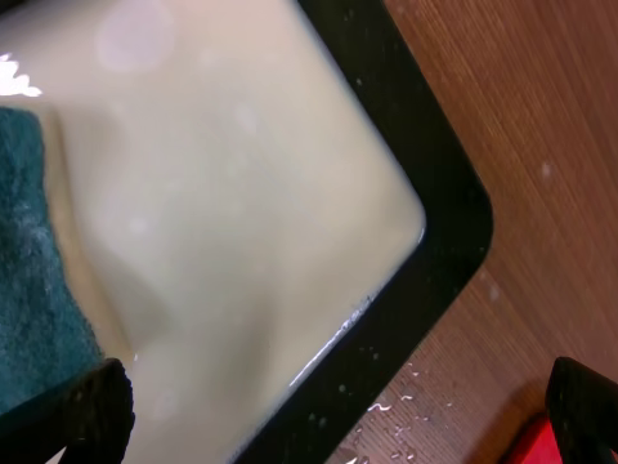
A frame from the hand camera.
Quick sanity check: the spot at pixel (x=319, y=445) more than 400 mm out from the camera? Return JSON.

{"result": false}

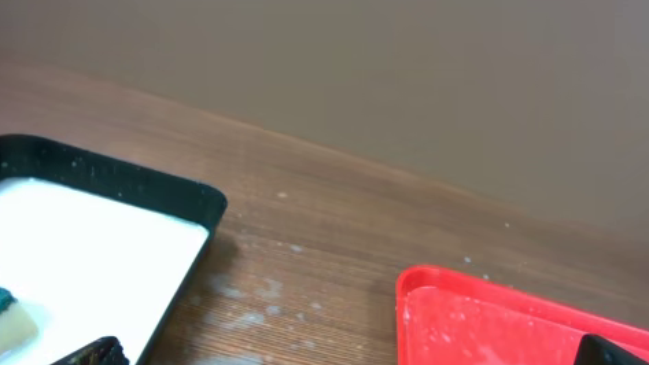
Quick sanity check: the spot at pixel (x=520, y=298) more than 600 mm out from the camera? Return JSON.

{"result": false}

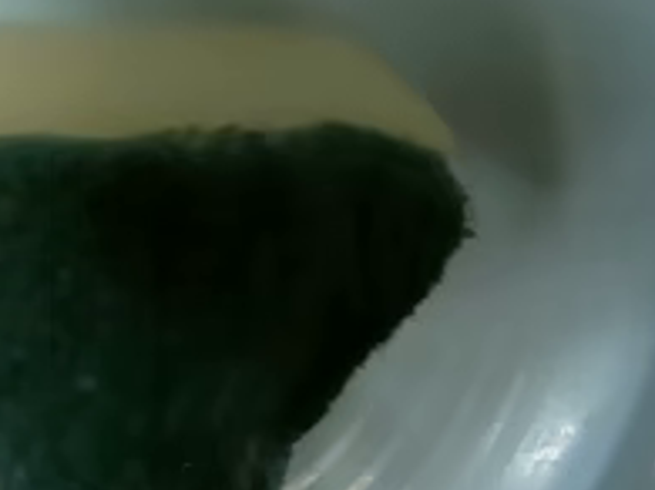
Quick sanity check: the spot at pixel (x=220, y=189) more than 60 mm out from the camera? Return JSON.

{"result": true}

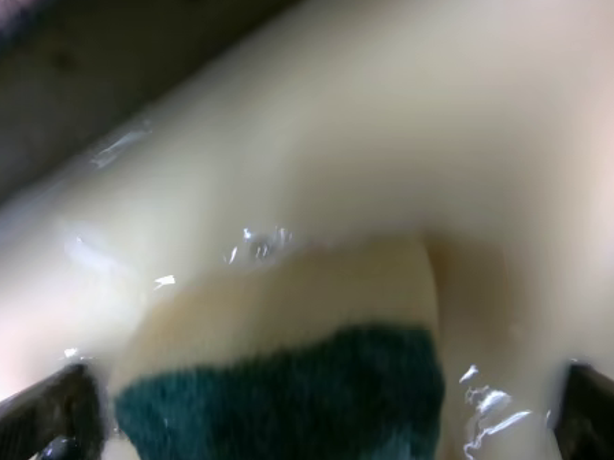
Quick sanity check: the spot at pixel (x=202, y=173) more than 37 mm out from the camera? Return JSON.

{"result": true}

